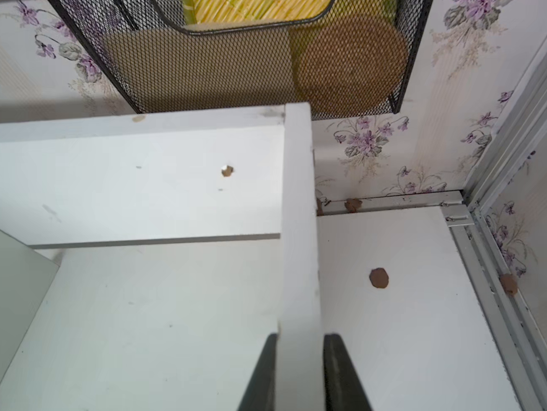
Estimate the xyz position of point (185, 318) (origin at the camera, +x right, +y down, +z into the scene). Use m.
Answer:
(-0.053, 0.063, 0.182)

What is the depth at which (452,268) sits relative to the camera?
1.382 feet

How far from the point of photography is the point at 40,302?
20.2 cm

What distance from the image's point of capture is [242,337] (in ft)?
0.553

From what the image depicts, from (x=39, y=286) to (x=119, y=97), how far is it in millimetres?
268

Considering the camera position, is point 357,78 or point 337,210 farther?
point 337,210

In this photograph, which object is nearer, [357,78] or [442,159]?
[357,78]

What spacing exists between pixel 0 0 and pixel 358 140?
0.446 m

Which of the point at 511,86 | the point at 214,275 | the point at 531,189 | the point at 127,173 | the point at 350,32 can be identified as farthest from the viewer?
the point at 531,189

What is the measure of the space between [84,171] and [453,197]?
0.566 metres

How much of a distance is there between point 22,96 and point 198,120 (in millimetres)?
414

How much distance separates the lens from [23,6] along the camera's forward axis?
0.309m

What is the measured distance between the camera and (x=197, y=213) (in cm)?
16.3

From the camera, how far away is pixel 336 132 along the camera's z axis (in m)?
0.423

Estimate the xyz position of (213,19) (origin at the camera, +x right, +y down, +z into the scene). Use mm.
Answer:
(-50, -148, 238)

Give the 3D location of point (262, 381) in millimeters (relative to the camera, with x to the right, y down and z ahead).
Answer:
(-2, 37, 66)

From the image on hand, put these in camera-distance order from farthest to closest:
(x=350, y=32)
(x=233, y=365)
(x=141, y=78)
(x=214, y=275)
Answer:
1. (x=141, y=78)
2. (x=350, y=32)
3. (x=214, y=275)
4. (x=233, y=365)

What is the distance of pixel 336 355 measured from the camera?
6.8 centimetres

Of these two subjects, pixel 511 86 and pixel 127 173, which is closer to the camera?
pixel 127 173

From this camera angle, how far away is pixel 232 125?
0.116 m

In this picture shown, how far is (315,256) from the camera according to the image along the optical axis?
0.256 feet

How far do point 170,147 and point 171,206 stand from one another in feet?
0.136

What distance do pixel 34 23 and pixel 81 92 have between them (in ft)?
0.264
